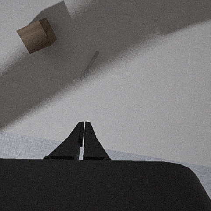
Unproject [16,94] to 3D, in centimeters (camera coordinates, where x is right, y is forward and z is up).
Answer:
(-14.1, 26.1, 1.7)

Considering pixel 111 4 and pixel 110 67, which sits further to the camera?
pixel 110 67

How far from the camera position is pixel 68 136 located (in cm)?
12.7

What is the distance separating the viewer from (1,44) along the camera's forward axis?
0.721ft

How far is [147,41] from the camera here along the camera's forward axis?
0.224 meters

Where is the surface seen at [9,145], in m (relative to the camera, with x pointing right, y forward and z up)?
(-0.188, 0.322, -0.079)

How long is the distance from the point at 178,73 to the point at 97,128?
0.158 metres

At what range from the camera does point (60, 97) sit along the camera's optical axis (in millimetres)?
266

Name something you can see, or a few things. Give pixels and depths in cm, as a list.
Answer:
- block [37, 35]: 18.6 cm

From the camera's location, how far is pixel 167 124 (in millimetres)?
301

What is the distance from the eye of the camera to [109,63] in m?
0.238

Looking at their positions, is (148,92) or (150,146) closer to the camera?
(148,92)

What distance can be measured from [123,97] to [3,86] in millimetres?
188

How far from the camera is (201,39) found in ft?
0.738

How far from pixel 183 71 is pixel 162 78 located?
0.031m

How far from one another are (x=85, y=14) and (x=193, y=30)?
0.450ft

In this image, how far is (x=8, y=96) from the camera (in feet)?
0.860
